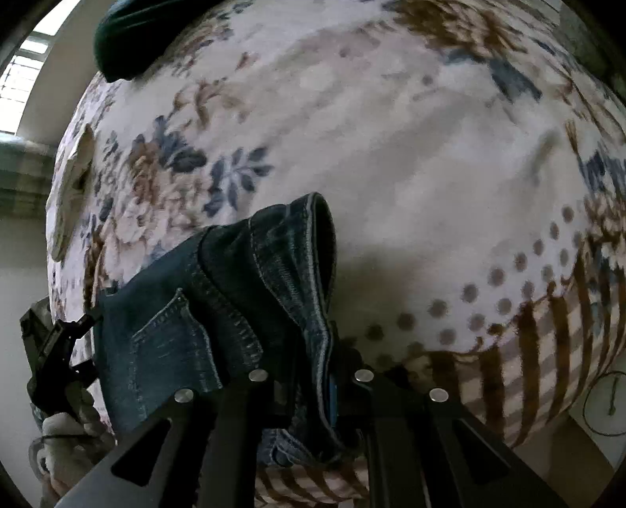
distance camera to pixel (x=391, y=309): 14.8 cm.
pixel (x=360, y=158) or pixel (x=477, y=333) nearer camera: Pixel (x=477, y=333).
pixel (x=163, y=165) depth: 25.1 cm.
spatial distance pixel (x=370, y=197) to pixel (x=163, y=165): 25.7 cm.
pixel (x=370, y=197) depth estimate: 16.0 cm.
